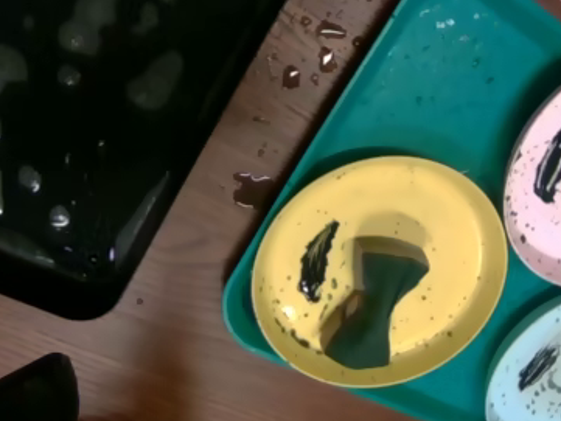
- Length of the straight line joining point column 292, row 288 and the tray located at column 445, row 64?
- 187 mm
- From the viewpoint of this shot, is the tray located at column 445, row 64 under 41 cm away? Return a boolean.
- true
